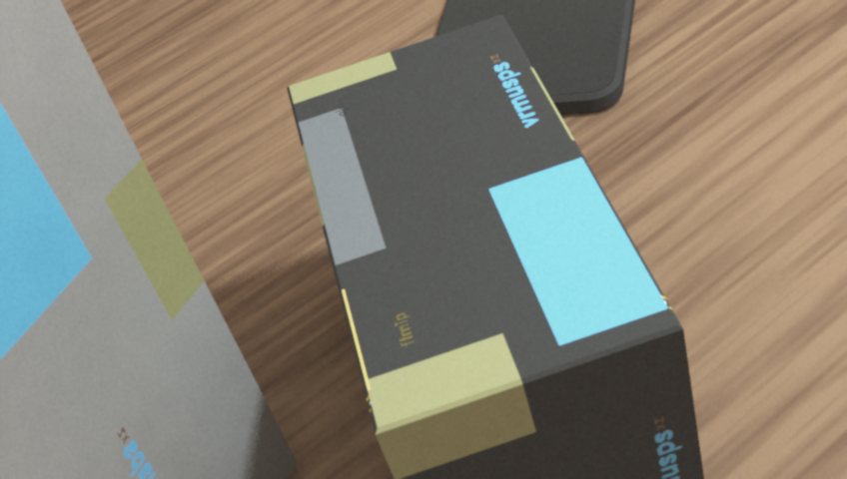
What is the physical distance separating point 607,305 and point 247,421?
0.340 ft

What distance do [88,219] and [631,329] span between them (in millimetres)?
109

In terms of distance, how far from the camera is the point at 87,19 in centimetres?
53.4

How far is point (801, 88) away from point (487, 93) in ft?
0.439

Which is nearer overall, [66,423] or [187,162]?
[66,423]

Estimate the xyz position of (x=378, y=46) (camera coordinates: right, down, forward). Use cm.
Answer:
(-1.8, -7.5, 45.9)

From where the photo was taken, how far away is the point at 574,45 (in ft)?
1.354

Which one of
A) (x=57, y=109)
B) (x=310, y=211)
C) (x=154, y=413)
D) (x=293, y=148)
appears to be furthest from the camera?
(x=293, y=148)

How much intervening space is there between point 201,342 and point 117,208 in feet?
0.145

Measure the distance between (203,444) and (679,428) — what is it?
11.0 cm

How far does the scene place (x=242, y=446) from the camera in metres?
0.292

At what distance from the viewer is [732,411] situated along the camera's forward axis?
11.60 inches

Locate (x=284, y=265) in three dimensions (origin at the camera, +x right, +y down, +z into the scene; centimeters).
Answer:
(-4.4, 0.8, 37.7)

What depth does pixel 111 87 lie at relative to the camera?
19.09 inches

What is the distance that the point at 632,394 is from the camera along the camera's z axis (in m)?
0.236

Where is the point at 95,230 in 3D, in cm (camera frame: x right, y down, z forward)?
(-6.6, -0.2, 23.8)

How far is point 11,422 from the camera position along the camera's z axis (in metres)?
0.227

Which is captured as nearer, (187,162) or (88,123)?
(88,123)

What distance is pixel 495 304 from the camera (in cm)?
24.3

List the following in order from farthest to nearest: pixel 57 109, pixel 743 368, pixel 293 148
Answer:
pixel 293 148, pixel 743 368, pixel 57 109

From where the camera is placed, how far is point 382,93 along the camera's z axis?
30.9 cm

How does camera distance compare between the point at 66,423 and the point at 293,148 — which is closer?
the point at 66,423

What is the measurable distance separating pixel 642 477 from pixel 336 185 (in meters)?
0.099
